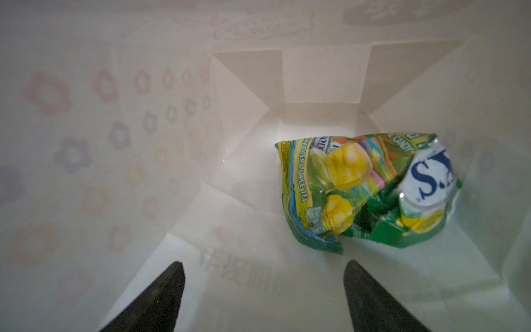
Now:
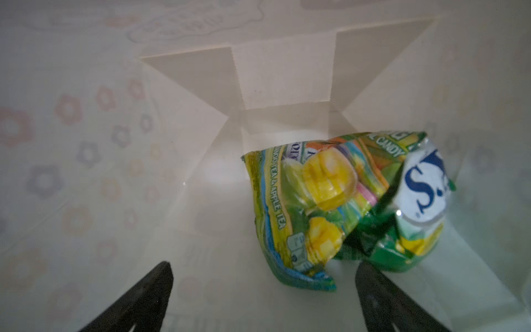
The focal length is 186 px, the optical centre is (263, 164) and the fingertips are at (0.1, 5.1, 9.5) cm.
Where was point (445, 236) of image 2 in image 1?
[448, 227]
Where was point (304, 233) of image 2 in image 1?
[322, 207]
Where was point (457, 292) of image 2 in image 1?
[452, 273]
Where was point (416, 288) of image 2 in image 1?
[415, 266]
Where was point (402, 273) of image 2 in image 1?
[402, 249]
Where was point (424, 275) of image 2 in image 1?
[423, 257]
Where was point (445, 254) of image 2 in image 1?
[446, 242]
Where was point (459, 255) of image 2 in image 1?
[459, 244]
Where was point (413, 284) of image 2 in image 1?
[412, 263]
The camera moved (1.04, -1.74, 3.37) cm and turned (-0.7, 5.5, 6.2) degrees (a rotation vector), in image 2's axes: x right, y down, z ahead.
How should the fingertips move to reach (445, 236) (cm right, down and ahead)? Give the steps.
Same point in image 1: (448, 227)
Lens distortion: small
With the camera's turn undone = (448, 227) rotated by (0.7, -5.5, -6.2) degrees = (420, 202)
Parallax in y = 202 - 236 = -34 px
Pixels from centre = 202 - 164 = 38 px
Depth = (focal length · move down - pixels from centre · move ahead) / parallax = (186 · (-1.74) - 38 · 3.37) / (-34) = (-323.64 - 128.06) / (-34) = -451.7 / (-34) = 13.3 cm
Right of the camera ≈ 13.0 cm
Down from the camera ≈ 4.8 cm
Offset = (right, down, depth) - fingertips = (13.0, 4.8, 13.3) - (0.1, 5.1, 9.5) = (12.9, -0.3, 3.8) cm
Would closing now pinch that exact spot? no
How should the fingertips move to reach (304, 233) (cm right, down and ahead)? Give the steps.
Same point in image 1: (322, 207)
Lens distortion: small
With the camera's turn undone = (322, 207) rotated by (0.7, -5.5, -6.2) degrees = (307, 198)
Parallax in y = 198 - 233 = -35 px
Pixels from centre = 198 - 164 = 34 px
Depth = (focal length · move down - pixels from centre · move ahead) / parallax = (186 · (-1.74) - 34 · 3.37) / (-35) = (-323.64 - 114.58) / (-35) = -438.22 / (-35) = 12.5 cm
Right of the camera ≈ 2.7 cm
Down from the camera ≈ 4.4 cm
Offset = (right, down, depth) - fingertips = (2.7, 4.4, 12.5) - (0.1, 5.1, 9.5) = (2.6, -0.7, 3.0) cm
Would closing now pinch that exact spot? no
